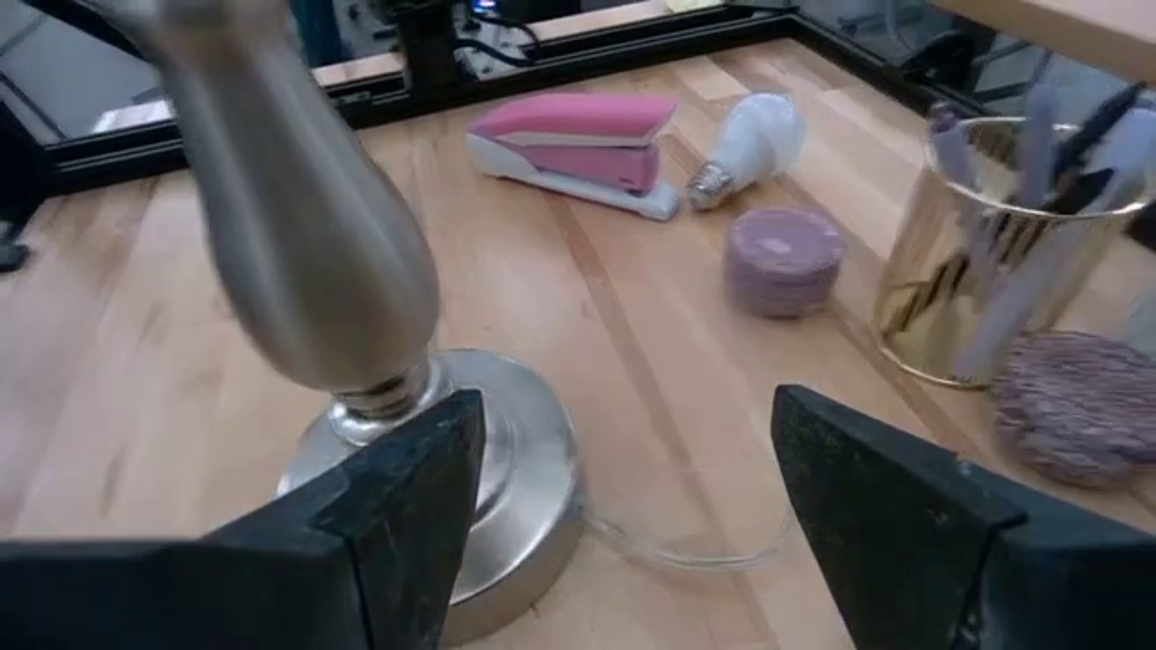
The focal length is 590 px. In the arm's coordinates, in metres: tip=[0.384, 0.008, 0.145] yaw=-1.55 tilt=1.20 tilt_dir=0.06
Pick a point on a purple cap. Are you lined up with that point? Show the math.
Purple cap: pixel (783, 253)
Spot straight below the gripper: below the image
Gap right in the image: about 0.087 m
Gap up in the image: about 0.182 m
Image right, in the arm's axes = (cos(yaw), sin(yaw)) = (cos(-1.55), sin(-1.55)) = (0.021, -1.000)
Image up, in the arm's axes = (-sin(yaw), cos(yaw)) = (1.000, 0.021)
Move = gap right * image right + gap up * image up = 0.087 * (0.021, -1.000) + 0.182 * (1.000, 0.021) = (0.184, -0.083) m
Goal = tip + move = (0.384, 0.008) + (0.184, -0.083) = (0.568, -0.075) m
Length of the move = sqrt(0.184^2 + (-0.083)^2) = 0.202 m
Lined up (within 0.02 m)? 0.202 >= 0.02, so no
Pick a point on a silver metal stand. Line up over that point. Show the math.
Silver metal stand: pixel (344, 309)
Spot straight below the gripper: below the image
Gap right in the image: about -0.074 m
Gap up in the image: about 0.049 m
Image right, in the arm's axes = (cos(yaw), sin(yaw)) = (cos(-1.55), sin(-1.55)) = (0.021, -1.000)
Image up, in the arm's axes = (-sin(yaw), cos(yaw)) = (1.000, 0.021)
Move = gap right * image right + gap up * image up = -0.074 * (0.021, -1.000) + 0.049 * (1.000, 0.021) = (0.047, 0.075) m
Goal = tip + move = (0.384, 0.008) + (0.047, 0.075) = (0.431, 0.083) m
Length of the move = sqrt(0.047^2 + 0.075^2) = 0.089 m
Already lined up (within 0.02 m)? 0.089 >= 0.02, so no
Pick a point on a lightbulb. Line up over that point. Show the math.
Lightbulb: pixel (750, 134)
Spot straight below the gripper: below the image
Gap right in the image: about 0.094 m
Gap up in the image: about 0.296 m
Image right, in the arm's axes = (cos(yaw), sin(yaw)) = (cos(-1.55), sin(-1.55)) = (0.021, -1.000)
Image up, in the arm's axes = (-sin(yaw), cos(yaw)) = (1.000, 0.021)
Move = gap right * image right + gap up * image up = 0.094 * (0.021, -1.000) + 0.296 * (1.000, 0.021) = (0.298, -0.088) m
Goal = tip + move = (0.384, 0.008) + (0.298, -0.088) = (0.682, -0.080) m
Length of the move = sqrt(0.298^2 + (-0.088)^2) = 0.311 m
Already lined up (within 0.02 m)? 0.311 >= 0.02, so no
